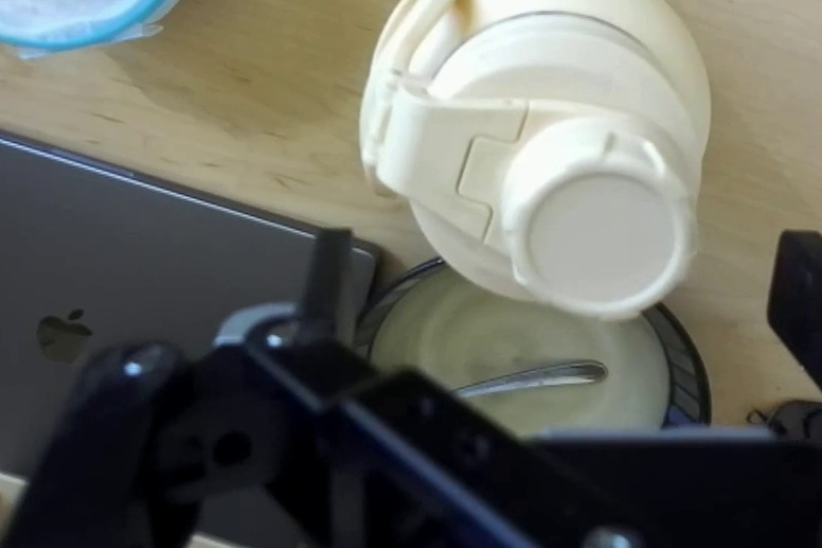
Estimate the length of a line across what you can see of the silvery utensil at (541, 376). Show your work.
Actual size ~ 8.6 cm
Edges: (459, 386), (607, 369)
Apparent size = sqrt((607 - 459)**2 + (386 - 369)**2) = 149 px
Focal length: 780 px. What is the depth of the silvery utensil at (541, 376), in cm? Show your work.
Distance = focal length * actual size / apparent size = 780 * 8.6 / 149 = 45.0 cm
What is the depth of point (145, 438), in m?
0.093
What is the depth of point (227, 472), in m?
0.115
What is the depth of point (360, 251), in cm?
44.4
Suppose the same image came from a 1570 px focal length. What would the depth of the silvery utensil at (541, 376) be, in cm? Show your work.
Distance = focal length * actual size / apparent size = 1570 * 8.6 / 149 = 90.6 cm
